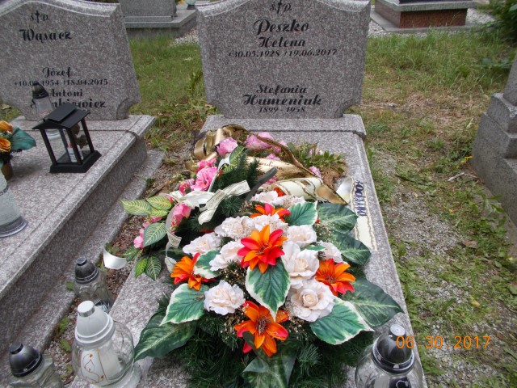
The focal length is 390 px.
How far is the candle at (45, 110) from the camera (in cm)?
236.4
